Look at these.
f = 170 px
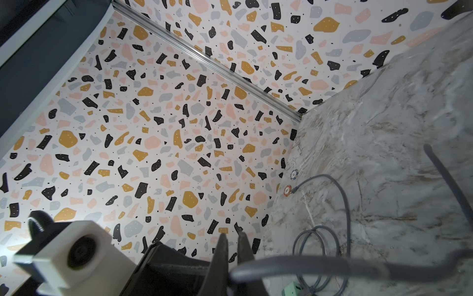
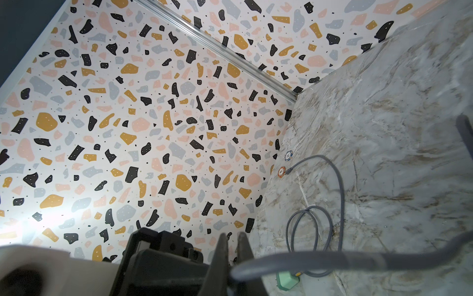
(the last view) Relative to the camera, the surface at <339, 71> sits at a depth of 54.1 centimeters.
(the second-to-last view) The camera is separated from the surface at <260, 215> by 71.2 centimeters.
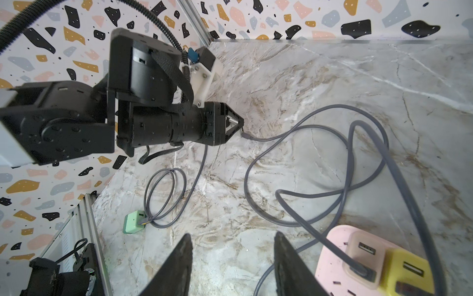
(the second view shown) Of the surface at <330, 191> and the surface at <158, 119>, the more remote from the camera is the surface at <158, 119>.
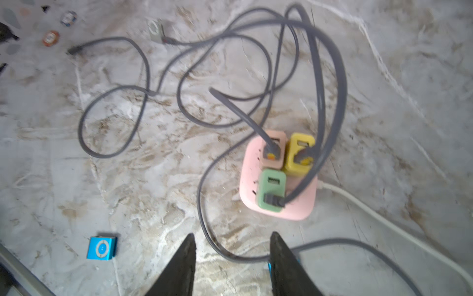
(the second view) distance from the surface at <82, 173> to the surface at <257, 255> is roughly 64.6 centimeters
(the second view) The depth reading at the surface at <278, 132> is 77.7 centimeters.
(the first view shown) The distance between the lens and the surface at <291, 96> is 74.2 centimeters.
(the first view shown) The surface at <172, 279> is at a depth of 15.3 centimeters.
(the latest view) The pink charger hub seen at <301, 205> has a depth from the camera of 20.6 centimeters.
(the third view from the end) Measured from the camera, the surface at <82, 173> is 57.7 centimeters away.
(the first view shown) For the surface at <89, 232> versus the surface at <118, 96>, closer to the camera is the surface at <89, 232>.
